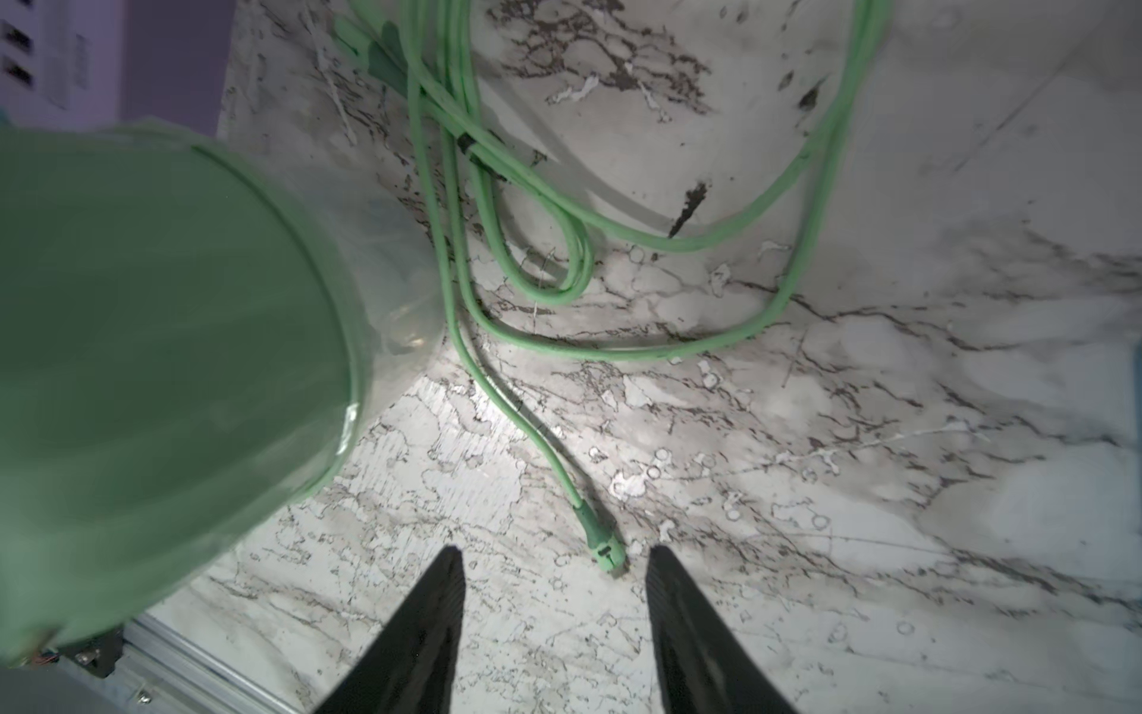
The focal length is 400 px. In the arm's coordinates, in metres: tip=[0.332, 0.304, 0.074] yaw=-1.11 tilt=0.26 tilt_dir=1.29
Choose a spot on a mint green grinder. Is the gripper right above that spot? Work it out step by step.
Mint green grinder: at (200, 340)
Going straight down, the gripper lands at: (590, 437)
Gap right in the picture ≈ -0.055 m
Gap up in the picture ≈ 0.058 m
Picture right, in the arm's axes = (cos(yaw), sin(yaw)) = (cos(-1.11), sin(-1.11)) = (0.445, -0.896)
Picture up, in the arm's axes = (-sin(yaw), cos(yaw)) = (0.896, 0.445)
Move = gap right × picture right + gap up × picture up = -0.055 × (0.445, -0.896) + 0.058 × (0.896, 0.445) = (0.027, 0.075) m
New position = tip + move = (0.332, 0.304) + (0.027, 0.075) = (0.359, 0.379) m
Length of the move = √(0.027² + 0.075²) = 0.080 m
Lined up (within 0.02 m)? 0.080 ≥ 0.02, so no
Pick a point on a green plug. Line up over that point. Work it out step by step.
Green plug: at (608, 551)
Going straight down, the gripper lands at: (590, 437)
Gap right in the picture ≈ 0.010 m
Gap up in the picture ≈ -0.043 m
Picture right, in the arm's axes = (cos(yaw), sin(yaw)) = (cos(-1.11), sin(-1.11)) = (0.445, -0.896)
Picture up, in the arm's axes = (-sin(yaw), cos(yaw)) = (0.896, 0.445)
Move = gap right × picture right + gap up × picture up = 0.010 × (0.445, -0.896) + (-0.043) × (0.896, 0.445) = (-0.034, -0.028) m
New position = tip + move = (0.332, 0.304) + (-0.034, -0.028) = (0.298, 0.276) m
Length of the move = √((-0.034)² + (-0.028)²) = 0.044 m
Lined up before moving (within 0.02 m)? 0.044 ≥ 0.02, so no
